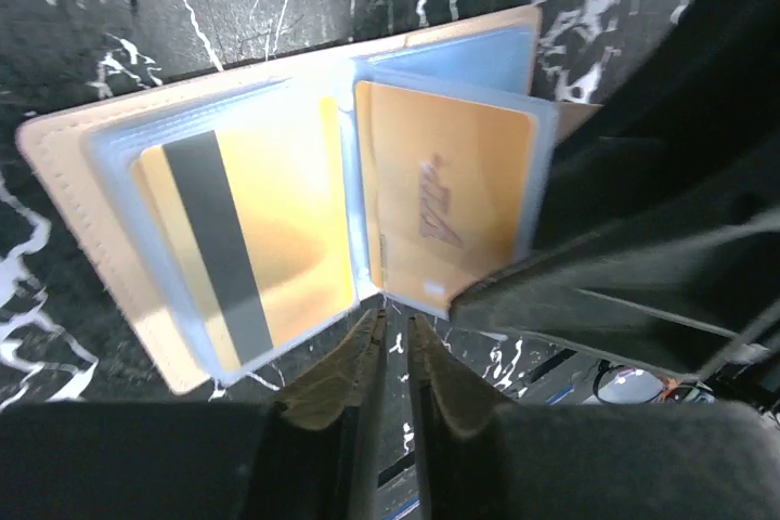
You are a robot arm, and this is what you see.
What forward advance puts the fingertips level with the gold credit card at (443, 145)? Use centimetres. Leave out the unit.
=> 3.3
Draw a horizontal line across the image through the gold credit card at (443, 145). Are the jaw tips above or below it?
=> below
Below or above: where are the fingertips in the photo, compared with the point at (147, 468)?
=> above
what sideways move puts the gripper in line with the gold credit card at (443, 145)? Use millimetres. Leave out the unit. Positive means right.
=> 15
